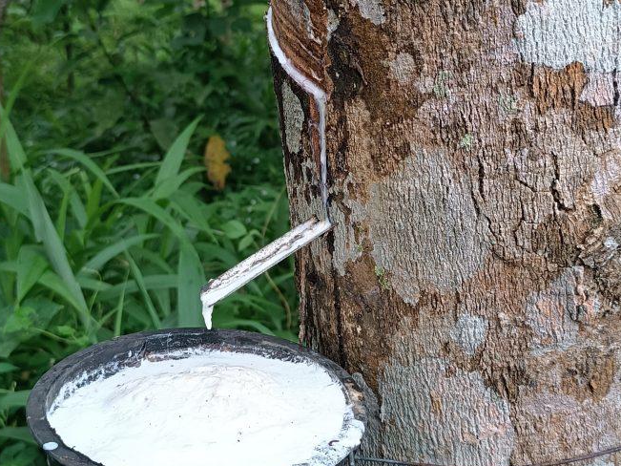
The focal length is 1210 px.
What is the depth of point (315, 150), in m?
0.623
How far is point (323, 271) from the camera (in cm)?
63.9
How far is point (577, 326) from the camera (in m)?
0.594
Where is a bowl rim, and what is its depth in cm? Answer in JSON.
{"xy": [163, 346], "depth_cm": 65.3}
